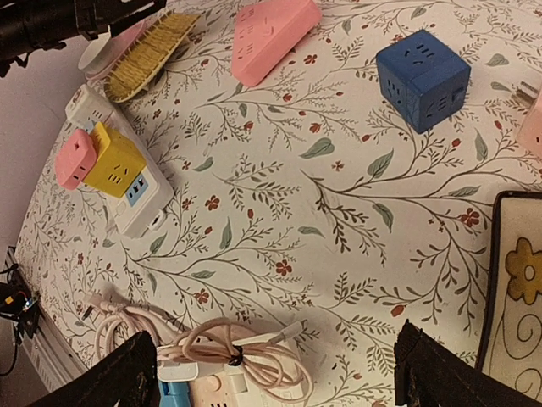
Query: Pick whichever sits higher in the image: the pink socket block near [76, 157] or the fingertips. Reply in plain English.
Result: The pink socket block near [76, 157] is higher in the image.
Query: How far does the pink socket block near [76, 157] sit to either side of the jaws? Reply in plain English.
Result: Just about 20.7 centimeters left.
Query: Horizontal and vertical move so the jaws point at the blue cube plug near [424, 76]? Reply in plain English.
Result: Shift 11.4 centimeters right and 9.5 centimeters up.
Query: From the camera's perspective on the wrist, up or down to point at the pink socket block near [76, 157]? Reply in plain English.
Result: Up, in the camera frame.
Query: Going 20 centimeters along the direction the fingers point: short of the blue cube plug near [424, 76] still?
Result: no
